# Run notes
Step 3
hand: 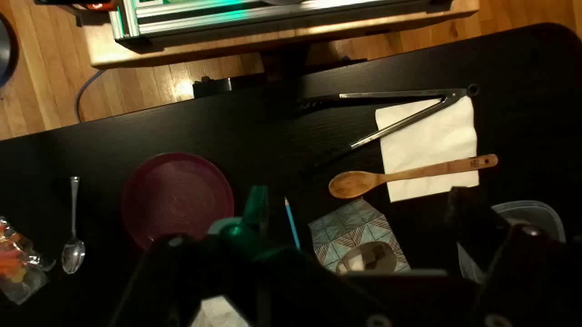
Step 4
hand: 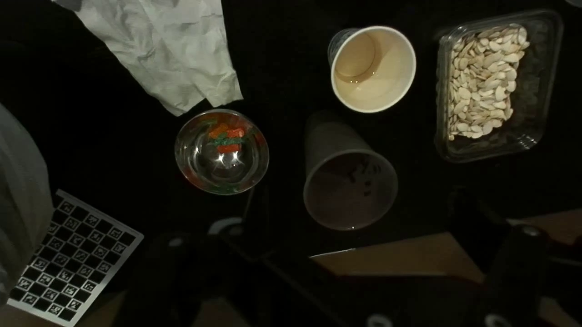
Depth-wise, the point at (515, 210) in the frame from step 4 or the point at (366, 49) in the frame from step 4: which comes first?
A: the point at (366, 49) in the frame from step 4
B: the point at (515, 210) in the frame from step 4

A

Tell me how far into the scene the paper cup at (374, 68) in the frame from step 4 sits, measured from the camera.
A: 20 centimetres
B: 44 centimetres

B

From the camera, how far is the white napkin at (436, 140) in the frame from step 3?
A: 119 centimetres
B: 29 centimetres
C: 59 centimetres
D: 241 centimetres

C

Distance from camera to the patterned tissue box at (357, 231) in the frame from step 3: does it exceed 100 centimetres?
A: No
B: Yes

A

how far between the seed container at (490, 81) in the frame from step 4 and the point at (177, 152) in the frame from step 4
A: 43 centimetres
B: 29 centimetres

A

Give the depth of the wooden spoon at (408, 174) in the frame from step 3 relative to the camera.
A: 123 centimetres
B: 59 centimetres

B

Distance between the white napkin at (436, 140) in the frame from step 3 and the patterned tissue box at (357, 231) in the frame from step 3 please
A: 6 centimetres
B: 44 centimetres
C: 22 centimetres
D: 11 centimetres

C

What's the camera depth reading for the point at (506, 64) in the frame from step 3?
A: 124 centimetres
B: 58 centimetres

B

